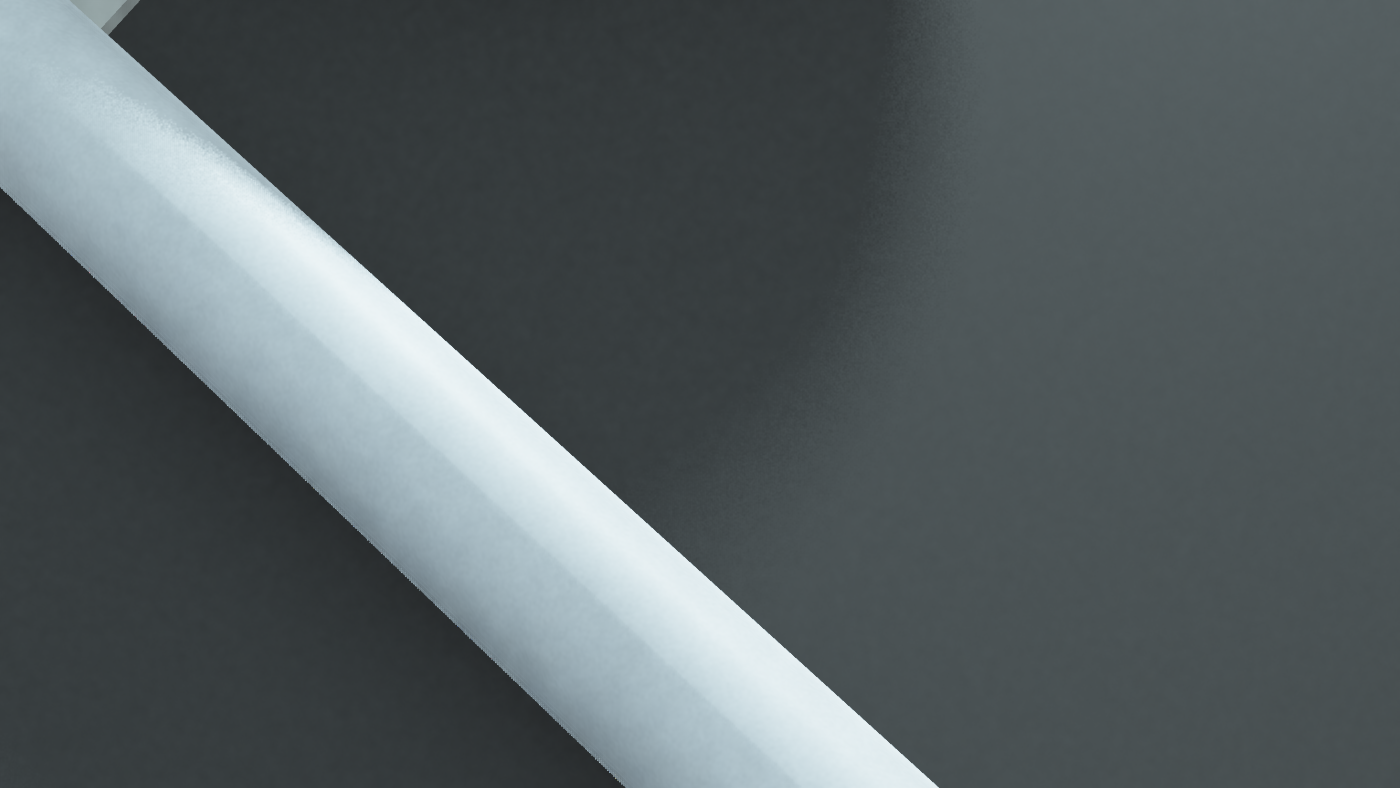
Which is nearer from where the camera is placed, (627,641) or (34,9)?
(627,641)

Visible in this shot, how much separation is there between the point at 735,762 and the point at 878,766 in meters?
0.02

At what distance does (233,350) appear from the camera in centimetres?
44.9

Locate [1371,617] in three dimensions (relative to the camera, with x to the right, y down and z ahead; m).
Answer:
(0.085, 0.028, 0.450)

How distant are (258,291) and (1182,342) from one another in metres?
0.12

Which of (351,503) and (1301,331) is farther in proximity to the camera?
(1301,331)

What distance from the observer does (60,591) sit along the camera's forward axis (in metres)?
0.45

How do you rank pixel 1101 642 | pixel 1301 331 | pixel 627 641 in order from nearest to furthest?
pixel 627 641, pixel 1101 642, pixel 1301 331

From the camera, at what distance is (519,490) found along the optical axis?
42.9 cm

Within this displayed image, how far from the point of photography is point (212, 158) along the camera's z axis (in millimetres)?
463

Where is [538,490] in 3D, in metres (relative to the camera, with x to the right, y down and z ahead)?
(-0.019, 0.012, 0.428)

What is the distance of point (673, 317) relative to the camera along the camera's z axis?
48.0 centimetres

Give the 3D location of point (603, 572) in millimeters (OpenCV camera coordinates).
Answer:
(-11, 21, 421)

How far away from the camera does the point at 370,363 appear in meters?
0.44

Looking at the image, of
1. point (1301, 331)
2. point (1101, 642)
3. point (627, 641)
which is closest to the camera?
point (627, 641)

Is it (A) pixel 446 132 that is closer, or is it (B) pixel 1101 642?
(B) pixel 1101 642

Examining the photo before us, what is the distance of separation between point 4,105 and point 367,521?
0.264 feet

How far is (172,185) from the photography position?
45.8 cm

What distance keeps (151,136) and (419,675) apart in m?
0.08

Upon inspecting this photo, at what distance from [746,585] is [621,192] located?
68 mm

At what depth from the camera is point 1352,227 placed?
489 mm

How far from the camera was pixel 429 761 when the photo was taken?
0.44 metres

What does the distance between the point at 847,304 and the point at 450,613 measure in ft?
0.26
